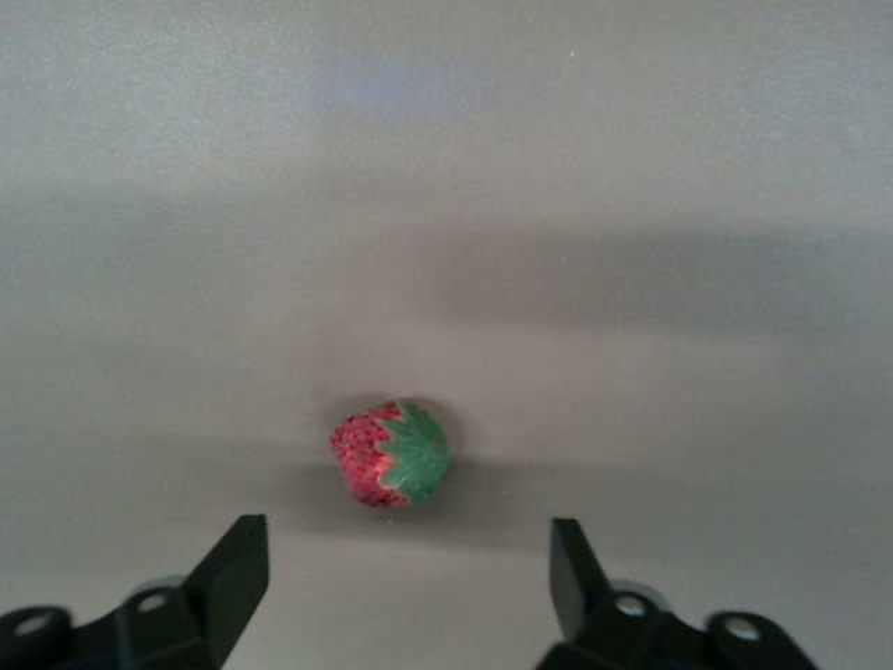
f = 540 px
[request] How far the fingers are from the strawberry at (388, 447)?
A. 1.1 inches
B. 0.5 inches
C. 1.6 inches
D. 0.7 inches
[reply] A
